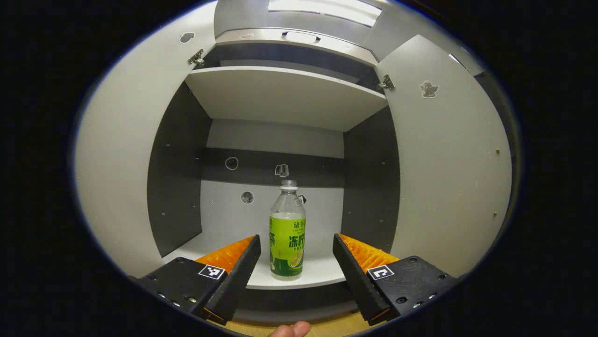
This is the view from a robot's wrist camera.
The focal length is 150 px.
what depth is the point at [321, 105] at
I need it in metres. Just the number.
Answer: 0.365
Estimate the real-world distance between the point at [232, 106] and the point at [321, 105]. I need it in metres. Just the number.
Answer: 0.246
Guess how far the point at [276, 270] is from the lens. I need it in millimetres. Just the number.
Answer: 215
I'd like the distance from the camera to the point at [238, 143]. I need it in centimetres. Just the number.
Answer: 44.6
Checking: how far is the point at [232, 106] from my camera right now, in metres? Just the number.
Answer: 0.359
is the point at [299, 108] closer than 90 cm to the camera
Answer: yes
